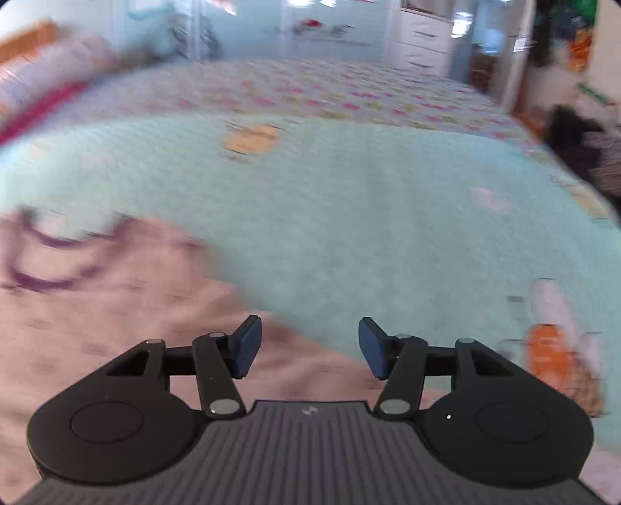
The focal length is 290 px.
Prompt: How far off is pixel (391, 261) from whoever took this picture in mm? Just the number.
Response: 230

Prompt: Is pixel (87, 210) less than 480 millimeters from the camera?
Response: Yep

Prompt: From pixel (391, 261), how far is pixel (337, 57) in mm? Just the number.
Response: 1786

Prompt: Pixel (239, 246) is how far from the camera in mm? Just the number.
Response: 232

